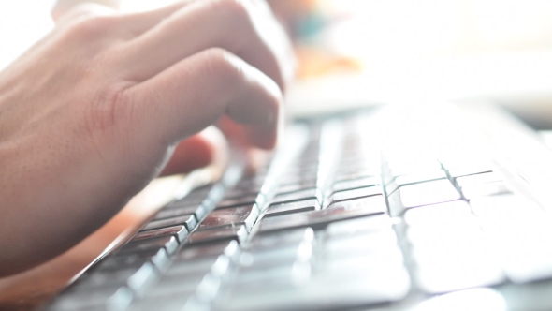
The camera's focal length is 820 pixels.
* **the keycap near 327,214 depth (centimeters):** 21.7
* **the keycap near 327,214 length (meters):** 0.033
